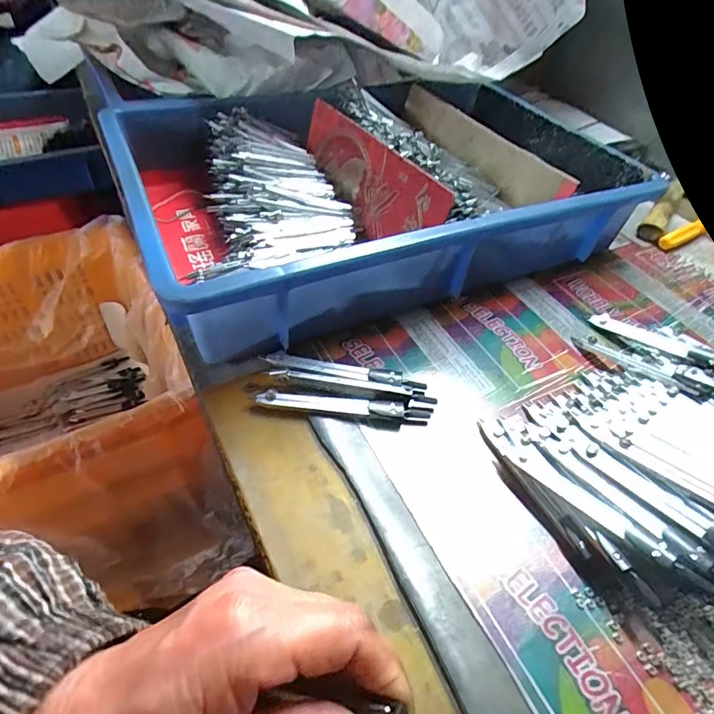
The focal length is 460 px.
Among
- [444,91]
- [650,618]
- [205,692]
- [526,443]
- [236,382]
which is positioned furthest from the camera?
[444,91]

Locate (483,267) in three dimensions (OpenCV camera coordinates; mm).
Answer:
(103, -74, 376)

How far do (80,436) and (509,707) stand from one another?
383 mm

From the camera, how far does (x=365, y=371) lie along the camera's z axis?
0.320 m

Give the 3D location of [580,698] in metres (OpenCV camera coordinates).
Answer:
(0.101, 0.154, 0.206)

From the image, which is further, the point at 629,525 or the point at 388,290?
the point at 388,290

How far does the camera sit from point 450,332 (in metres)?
0.368

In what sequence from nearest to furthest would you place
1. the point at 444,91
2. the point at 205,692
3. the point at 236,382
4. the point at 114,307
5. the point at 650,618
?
the point at 205,692, the point at 650,618, the point at 236,382, the point at 444,91, the point at 114,307

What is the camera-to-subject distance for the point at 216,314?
0.271 m

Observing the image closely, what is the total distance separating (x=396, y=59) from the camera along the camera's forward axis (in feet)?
1.421

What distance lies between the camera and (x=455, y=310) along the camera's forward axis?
1.274 feet

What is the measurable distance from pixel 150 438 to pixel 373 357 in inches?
10.94

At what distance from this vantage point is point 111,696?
0.143 metres

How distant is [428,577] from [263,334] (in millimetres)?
183

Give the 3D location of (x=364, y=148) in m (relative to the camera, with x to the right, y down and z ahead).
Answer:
(0.007, -0.192, 0.421)

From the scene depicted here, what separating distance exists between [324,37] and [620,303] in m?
0.356

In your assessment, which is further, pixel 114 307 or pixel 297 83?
pixel 114 307

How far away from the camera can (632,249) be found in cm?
46.6

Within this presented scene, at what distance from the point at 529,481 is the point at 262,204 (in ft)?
0.994

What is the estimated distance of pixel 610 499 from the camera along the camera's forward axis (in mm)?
253

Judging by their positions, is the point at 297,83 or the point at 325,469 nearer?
the point at 325,469

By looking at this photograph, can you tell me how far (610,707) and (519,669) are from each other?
41mm

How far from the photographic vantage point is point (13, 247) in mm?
597
